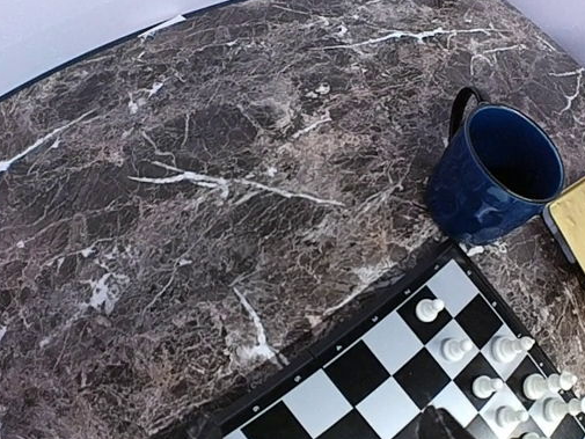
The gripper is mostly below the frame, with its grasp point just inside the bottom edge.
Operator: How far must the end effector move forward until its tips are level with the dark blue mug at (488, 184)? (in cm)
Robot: The forward distance from the fingertips along the gripper's pointing direction to the dark blue mug at (488, 184) is 17.1 cm.
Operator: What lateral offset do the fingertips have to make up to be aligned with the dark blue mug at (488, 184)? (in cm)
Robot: Seen from the wrist camera, the dark blue mug at (488, 184) is offset from the fingertips by 11.2 cm to the right.
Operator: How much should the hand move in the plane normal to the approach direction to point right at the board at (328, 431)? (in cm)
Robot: The alignment correction needed for the board at (328, 431) in gripper coordinates is 0.7 cm to the right and 11.9 cm down.
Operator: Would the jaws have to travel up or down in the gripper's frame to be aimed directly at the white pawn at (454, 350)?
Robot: In the tool frame, the vertical direction toward the white pawn at (454, 350) is down.
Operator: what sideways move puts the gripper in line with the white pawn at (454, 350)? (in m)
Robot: To be in line with the white pawn at (454, 350), the fingertips should slide 0.093 m to the right.
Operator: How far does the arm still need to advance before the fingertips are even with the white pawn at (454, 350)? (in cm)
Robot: For the fingertips to be even with the white pawn at (454, 350), the arm must advance 12.8 cm.
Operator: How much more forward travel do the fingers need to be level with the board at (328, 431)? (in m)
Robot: The forward offset of the board at (328, 431) from the gripper's fingertips along the gripper's pointing direction is 0.086 m.
